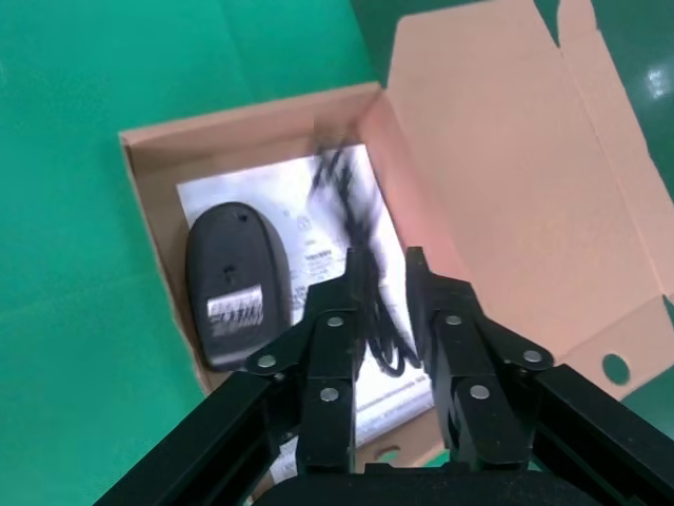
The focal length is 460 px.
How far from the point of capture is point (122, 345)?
0.285m

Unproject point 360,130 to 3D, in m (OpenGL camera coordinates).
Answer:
(0.019, 0.096, -0.362)

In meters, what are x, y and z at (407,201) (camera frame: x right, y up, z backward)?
(0.053, 0.039, -0.348)

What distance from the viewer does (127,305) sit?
29.1 cm

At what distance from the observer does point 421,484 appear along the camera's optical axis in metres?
0.064

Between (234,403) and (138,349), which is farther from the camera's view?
(138,349)

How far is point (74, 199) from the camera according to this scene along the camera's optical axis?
0.294 metres

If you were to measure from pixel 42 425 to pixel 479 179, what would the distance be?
1.062ft

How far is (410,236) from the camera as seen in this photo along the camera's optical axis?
356 mm

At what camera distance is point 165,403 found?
28.6cm

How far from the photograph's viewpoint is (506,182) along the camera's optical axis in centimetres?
35.1

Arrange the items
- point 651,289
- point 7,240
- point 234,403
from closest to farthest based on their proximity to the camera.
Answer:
point 234,403 < point 7,240 < point 651,289

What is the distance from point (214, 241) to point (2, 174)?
0.129 meters

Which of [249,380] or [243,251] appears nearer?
[249,380]

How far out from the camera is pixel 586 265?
358mm

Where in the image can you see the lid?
(520, 178)

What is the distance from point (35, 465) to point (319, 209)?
0.232 m

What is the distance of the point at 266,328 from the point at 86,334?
0.348ft
